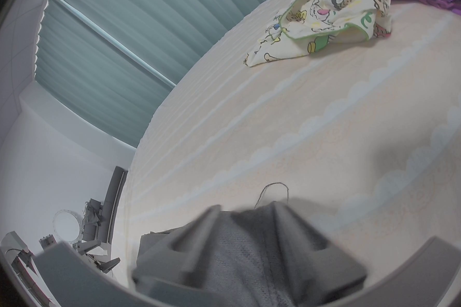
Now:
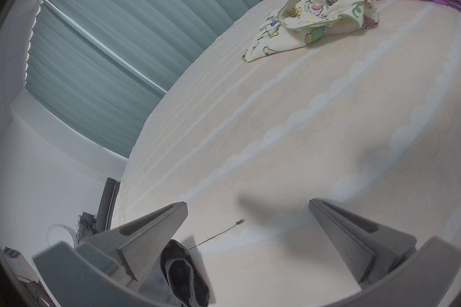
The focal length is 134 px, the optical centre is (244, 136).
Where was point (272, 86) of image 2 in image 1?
[267, 100]
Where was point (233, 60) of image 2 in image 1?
[237, 62]
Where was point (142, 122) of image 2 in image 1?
[151, 113]
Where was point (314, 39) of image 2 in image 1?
[317, 48]
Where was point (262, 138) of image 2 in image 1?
[250, 157]
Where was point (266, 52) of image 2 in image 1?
[267, 59]
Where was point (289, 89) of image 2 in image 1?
[283, 106]
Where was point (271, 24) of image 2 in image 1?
[274, 27]
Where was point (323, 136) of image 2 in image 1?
[307, 168]
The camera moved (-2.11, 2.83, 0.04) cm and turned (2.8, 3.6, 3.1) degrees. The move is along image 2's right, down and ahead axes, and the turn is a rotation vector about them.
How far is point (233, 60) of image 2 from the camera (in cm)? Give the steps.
In image 1: (237, 62)
Lens distortion: too large to triangulate
Depth ≈ 33.0 cm
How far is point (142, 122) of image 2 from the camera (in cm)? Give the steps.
In image 1: (151, 113)
Lens distortion: too large to triangulate
Depth ≈ 155.8 cm
